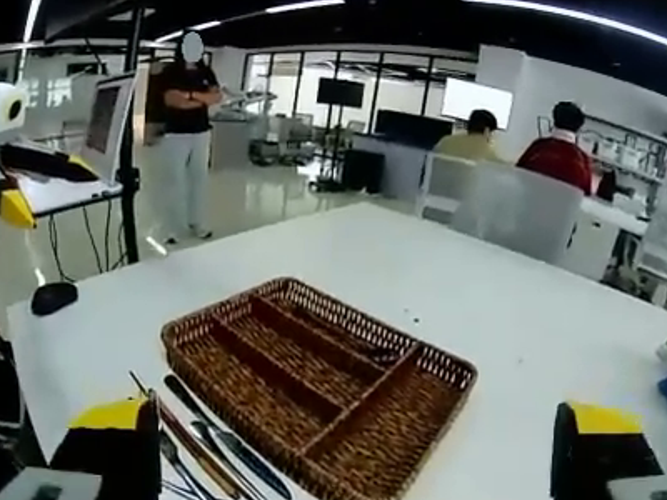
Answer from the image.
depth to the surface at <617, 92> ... 355 cm
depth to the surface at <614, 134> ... 376 cm
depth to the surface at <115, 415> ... 9 cm
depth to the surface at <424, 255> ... 90 cm
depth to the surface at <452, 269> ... 84 cm
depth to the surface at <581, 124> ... 183 cm
